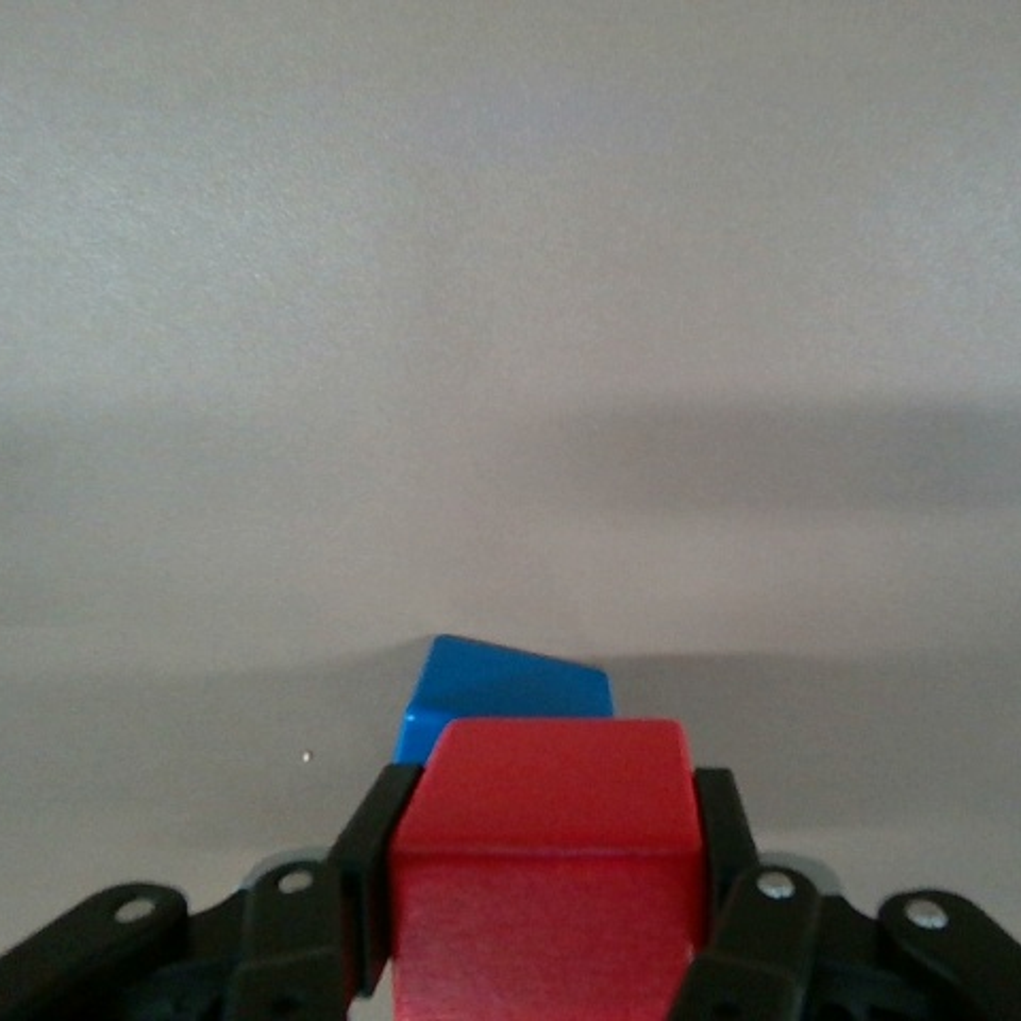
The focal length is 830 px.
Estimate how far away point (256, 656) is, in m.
0.222
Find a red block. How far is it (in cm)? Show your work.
Location: (545, 860)
Opposite edges: (390, 869), (705, 869)
Size in the image = 705 - 390 = 315 px
Actual size ≈ 4.8 cm
Distance from the camera = focal length × actual size / size in the image = 830 × 4.8 / 315 = 12.6 cm
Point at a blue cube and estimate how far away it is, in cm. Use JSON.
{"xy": [496, 690], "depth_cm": 20.2}
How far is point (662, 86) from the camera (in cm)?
19.9
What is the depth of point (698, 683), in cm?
23.2
